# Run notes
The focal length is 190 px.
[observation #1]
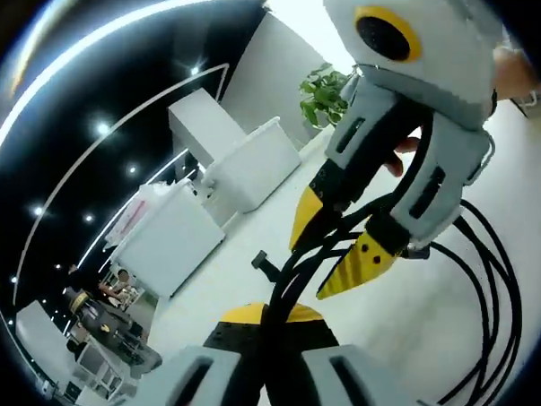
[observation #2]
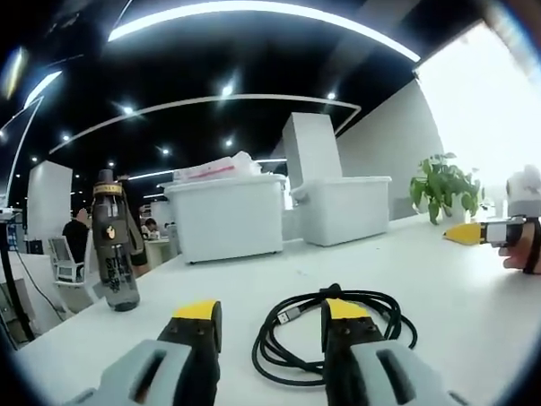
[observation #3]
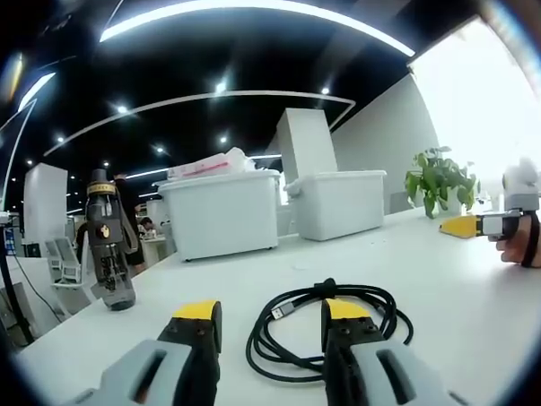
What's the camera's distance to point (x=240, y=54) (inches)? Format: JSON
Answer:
{"value_in": 74}
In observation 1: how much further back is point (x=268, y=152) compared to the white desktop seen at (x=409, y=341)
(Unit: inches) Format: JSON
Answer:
{"value_in": 27}
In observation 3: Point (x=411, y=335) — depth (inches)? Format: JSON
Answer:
{"value_in": 4}
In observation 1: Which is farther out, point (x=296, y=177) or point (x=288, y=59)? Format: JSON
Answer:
{"value": "point (x=288, y=59)"}
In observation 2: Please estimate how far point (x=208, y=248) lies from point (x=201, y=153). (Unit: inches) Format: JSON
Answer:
{"value_in": 171}
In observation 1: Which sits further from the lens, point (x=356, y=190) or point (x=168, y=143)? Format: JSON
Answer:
{"value": "point (x=168, y=143)"}
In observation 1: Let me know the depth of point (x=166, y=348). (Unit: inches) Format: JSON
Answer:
{"value_in": 11}
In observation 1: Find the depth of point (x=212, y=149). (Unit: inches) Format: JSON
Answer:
{"value_in": 107}
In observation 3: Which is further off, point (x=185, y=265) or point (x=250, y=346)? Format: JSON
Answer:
{"value": "point (x=185, y=265)"}
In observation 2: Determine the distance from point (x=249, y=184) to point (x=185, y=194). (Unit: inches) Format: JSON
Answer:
{"value_in": 8}
